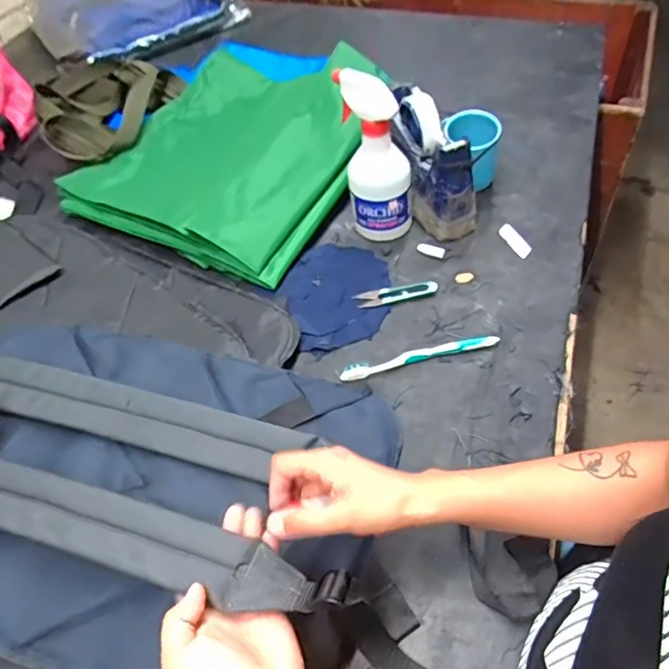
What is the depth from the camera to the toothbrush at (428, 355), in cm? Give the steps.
Opposite edges: (339, 377), (498, 337)
Real span across the line of sight ≈ 18.3 cm
Span in the image = √((498 - 339)² + (377 - 337)²) = 164 px
Focal length ≈ 500 px
Distance = focal length × real span / span in the image = 500 × 18.3 / 164 = 55.8 cm
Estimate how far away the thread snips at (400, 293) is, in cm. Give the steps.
Opposite edges: (355, 301), (437, 287)
Real span across the line of sight ≈ 10.2 cm
Span in the image = √((437 - 355)² + (301 - 287)²) = 83 px
Distance = focal length × real span / span in the image = 500 × 10.2 / 83 = 61.4 cm
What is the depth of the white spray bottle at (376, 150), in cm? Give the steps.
Opposite edges: (364, 72), (388, 241)
Real span across the line of sight ≈ 21.0 cm
Span in the image = √((388 - 364)² + (241 - 72)²) = 171 px
Distance = focal length × real span / span in the image = 500 × 21.0 / 171 = 61.4 cm
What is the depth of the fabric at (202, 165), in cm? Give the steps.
Opposite edges: (58, 178), (290, 268)
Real span across the line of sight ≈ 35.4 cm
Span in the image = √((290 - 58)² + (268 - 178)²) = 249 px
Distance = focal length × real span / span in the image = 500 × 35.4 / 249 = 71.1 cm
